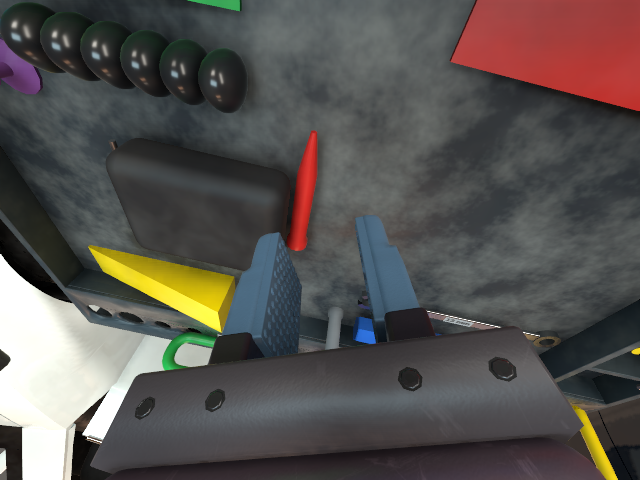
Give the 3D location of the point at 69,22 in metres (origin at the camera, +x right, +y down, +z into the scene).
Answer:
(-0.124, -0.108, 0.136)

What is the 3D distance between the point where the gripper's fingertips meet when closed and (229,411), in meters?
0.081

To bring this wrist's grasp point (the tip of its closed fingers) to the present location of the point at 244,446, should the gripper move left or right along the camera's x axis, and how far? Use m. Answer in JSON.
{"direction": "left", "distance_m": 0.017}

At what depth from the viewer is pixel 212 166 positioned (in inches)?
7.14

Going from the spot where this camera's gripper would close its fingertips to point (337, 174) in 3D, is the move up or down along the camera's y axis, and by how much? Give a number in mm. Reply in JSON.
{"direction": "up", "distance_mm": 55}

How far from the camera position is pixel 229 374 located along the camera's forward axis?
66 millimetres

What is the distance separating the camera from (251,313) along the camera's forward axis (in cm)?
8.8

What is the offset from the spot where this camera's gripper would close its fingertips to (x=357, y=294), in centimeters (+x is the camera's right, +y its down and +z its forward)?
(3.7, 5.1, 16.3)

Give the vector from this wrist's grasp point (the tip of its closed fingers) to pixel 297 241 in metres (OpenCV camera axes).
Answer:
(-0.021, -0.006, 0.097)

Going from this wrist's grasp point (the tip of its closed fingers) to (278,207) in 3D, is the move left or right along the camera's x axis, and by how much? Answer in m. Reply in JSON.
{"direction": "left", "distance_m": 0.030}

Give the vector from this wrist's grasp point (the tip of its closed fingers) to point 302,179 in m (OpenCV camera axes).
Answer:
(-0.015, -0.049, 0.056)

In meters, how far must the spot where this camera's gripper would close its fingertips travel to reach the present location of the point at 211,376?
0.075

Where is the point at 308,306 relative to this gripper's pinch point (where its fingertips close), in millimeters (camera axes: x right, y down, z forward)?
(-16, 71, 193)

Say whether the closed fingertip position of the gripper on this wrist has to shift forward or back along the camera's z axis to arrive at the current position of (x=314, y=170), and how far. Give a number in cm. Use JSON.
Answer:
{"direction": "forward", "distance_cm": 5.3}

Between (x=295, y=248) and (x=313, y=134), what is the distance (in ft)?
0.318

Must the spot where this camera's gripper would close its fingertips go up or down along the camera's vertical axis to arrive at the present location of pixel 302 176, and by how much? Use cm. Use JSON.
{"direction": "up", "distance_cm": 5.0}

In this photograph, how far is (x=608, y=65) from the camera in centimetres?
12.7

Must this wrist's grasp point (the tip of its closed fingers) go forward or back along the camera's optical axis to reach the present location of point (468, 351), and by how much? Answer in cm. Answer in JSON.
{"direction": "back", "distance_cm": 7.3}
